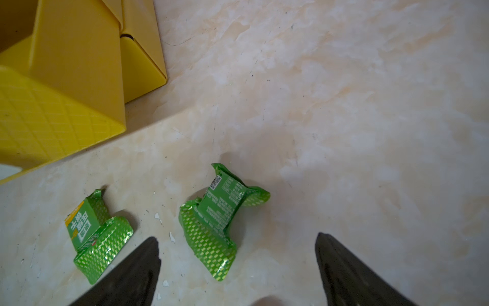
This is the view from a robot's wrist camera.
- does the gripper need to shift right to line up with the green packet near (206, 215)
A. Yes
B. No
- B
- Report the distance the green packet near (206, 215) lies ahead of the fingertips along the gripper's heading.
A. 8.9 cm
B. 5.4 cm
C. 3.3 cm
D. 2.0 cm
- B
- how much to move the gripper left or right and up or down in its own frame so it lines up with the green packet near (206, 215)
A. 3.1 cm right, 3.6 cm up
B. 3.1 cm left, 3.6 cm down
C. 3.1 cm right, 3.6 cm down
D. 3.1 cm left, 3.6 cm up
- B
